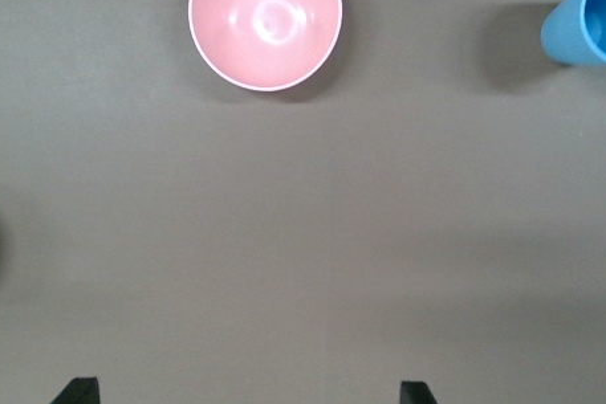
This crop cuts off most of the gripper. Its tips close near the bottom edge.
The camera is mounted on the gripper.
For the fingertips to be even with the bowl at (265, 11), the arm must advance 349 millimeters.
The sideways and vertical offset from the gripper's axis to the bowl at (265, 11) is 7 millimeters to the left and 206 millimeters up.
